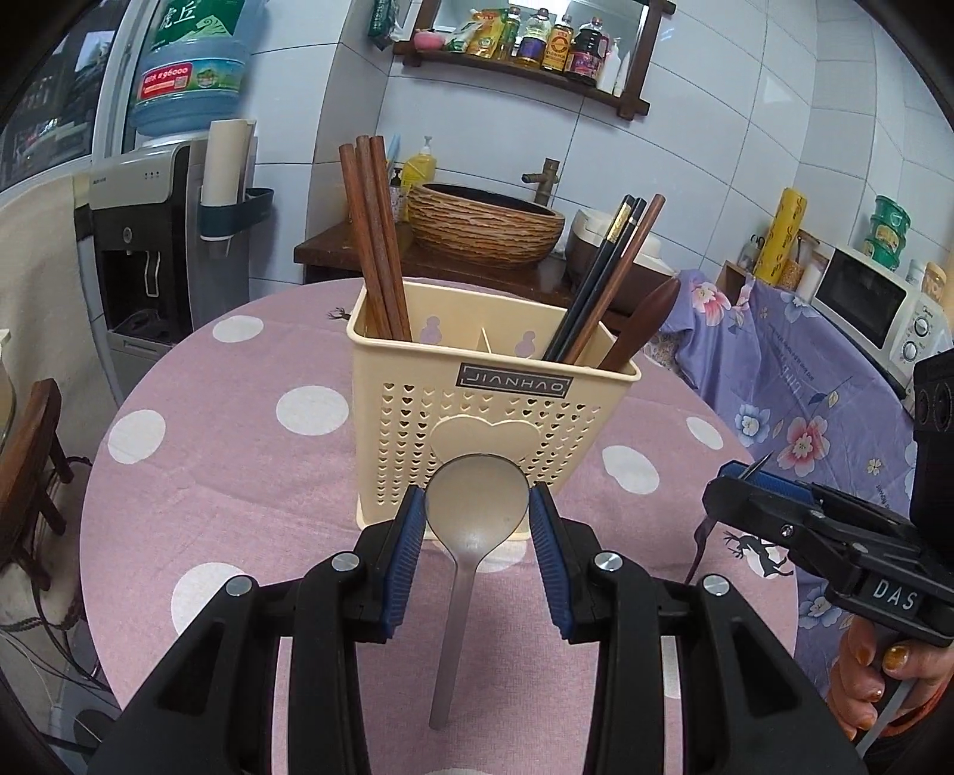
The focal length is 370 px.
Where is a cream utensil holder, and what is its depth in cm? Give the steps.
Position in the image: (494, 417)
Opposite edges: (353, 404), (632, 385)
Size in pixels = √((632 − 353)² + (404 − 385)²) = 280 px
Physical size ≈ 13.5 cm
Distance from the camera = focal length × physical size ÷ size in pixels = 370 × 13.5 ÷ 280 = 17.8 cm
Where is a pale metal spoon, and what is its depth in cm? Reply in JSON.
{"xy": [473, 507], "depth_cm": 12.7}
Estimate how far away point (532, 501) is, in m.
0.118
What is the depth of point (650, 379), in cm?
53.0
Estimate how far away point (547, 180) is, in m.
0.901
